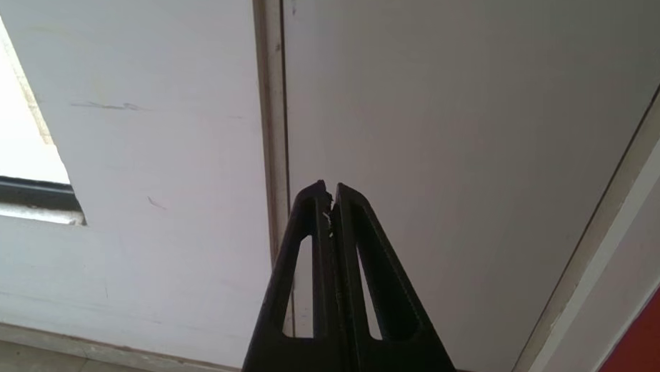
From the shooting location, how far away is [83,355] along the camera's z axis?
1280 millimetres

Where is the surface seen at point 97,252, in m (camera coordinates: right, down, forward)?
(-0.526, 0.150, 1.014)

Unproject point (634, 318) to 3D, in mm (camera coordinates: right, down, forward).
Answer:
(529, 233, 850)

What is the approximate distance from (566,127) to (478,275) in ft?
1.06

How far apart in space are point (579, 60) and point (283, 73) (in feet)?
1.32

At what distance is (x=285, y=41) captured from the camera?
70.2 centimetres

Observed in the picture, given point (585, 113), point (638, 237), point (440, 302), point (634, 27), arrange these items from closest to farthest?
point (634, 27) < point (585, 113) < point (638, 237) < point (440, 302)

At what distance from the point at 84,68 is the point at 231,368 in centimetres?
82.5

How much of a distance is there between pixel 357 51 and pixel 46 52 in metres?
0.50

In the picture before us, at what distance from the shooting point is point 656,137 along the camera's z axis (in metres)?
0.70

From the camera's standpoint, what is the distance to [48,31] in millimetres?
715

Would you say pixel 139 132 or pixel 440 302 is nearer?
pixel 139 132

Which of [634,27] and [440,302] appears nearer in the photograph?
[634,27]

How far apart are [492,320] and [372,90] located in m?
0.56

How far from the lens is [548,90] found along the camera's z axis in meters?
0.69

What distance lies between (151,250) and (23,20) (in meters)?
0.48

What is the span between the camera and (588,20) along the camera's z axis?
62.8 cm

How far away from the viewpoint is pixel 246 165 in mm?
806

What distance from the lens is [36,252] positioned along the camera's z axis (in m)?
1.05

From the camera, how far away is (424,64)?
2.266 ft

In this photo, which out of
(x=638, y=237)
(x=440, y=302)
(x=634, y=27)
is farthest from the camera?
(x=440, y=302)

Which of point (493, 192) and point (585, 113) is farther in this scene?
point (493, 192)

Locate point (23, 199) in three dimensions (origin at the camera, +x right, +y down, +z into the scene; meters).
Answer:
(-0.689, 0.028, 1.000)
